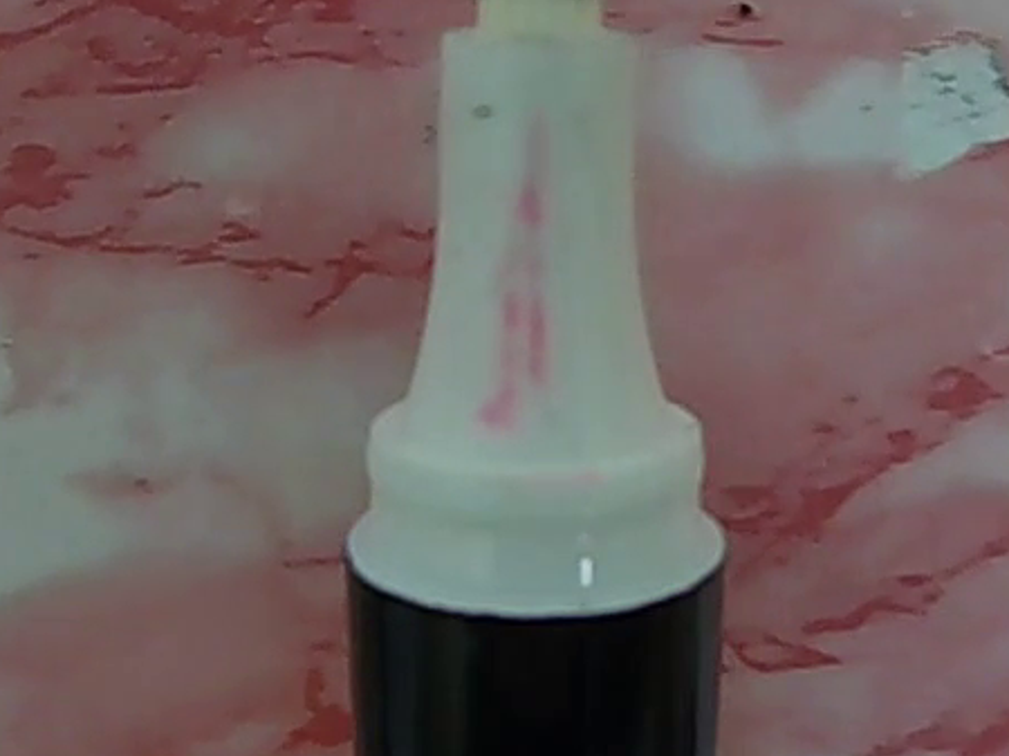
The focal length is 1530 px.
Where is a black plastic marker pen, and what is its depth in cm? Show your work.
Location: (537, 548)
Endpoints: (350, 573), (720, 573)
Span in the image = 720 − 350 = 370 px
Real span ≈ 1.4 cm
Depth = focal length × real span ÷ span in the image = 1530 × 1.4 ÷ 370 = 5.8 cm
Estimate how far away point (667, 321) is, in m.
0.106
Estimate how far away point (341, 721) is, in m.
0.102
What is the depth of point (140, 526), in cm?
10.2
